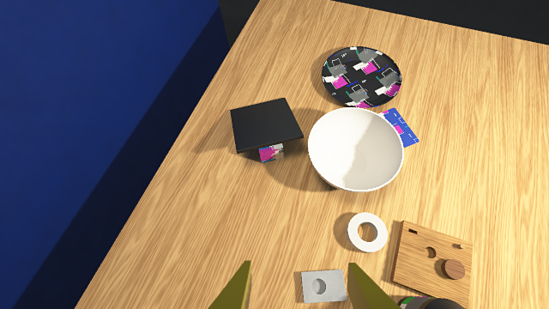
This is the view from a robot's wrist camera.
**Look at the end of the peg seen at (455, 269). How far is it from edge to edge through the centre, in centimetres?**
2.8 centimeters

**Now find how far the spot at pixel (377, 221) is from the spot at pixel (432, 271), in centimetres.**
10.4 centimeters

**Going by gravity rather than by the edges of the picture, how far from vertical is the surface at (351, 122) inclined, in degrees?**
33 deg

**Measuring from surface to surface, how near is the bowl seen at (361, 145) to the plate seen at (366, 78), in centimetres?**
4.9 centimeters

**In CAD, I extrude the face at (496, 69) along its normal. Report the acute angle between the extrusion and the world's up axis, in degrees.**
0 deg

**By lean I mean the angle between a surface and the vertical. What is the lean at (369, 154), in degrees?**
52 deg

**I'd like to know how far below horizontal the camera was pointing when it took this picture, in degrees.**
64 deg

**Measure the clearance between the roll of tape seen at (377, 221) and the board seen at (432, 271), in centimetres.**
2.1 centimeters

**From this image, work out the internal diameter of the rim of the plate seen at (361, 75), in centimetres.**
16.2 centimeters

